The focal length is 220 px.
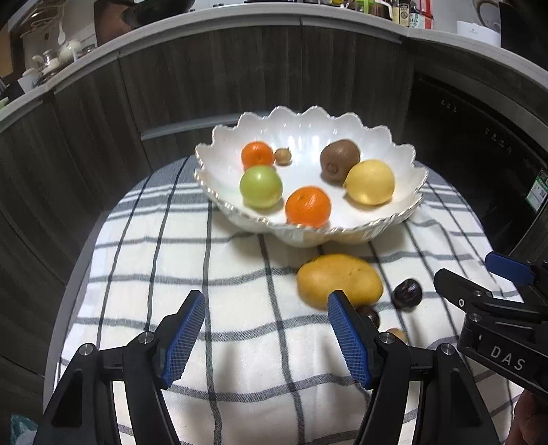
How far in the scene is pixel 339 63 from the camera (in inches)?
22.39

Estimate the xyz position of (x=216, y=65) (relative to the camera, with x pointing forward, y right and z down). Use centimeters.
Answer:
(55.5, -17.1, -48.9)

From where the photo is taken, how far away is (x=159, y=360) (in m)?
0.061

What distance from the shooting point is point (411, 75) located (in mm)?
550

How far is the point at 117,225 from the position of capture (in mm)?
261

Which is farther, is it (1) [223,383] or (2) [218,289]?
(2) [218,289]

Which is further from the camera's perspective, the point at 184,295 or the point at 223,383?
the point at 184,295

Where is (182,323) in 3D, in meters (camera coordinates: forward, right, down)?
(0.082, -0.038, 0.042)

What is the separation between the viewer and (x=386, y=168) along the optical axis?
0.768 ft

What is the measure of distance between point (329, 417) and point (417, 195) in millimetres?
213

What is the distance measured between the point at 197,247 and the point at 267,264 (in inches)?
3.17

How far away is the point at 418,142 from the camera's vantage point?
63.0 cm

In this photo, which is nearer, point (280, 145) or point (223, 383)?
point (223, 383)

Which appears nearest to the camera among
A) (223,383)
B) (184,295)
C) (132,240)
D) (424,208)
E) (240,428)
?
(240,428)

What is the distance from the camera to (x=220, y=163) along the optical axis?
0.939 feet

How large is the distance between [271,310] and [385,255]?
13.6cm

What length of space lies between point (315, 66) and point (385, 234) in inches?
24.09

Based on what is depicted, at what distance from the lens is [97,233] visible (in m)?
0.854

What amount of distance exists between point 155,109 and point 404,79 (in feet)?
2.881

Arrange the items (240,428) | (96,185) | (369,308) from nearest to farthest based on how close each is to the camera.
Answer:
(240,428) → (369,308) → (96,185)

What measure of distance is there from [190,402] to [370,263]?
21.2cm

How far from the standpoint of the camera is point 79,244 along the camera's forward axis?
70.9 cm

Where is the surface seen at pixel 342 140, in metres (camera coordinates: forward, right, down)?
(0.273, 0.091, -0.109)
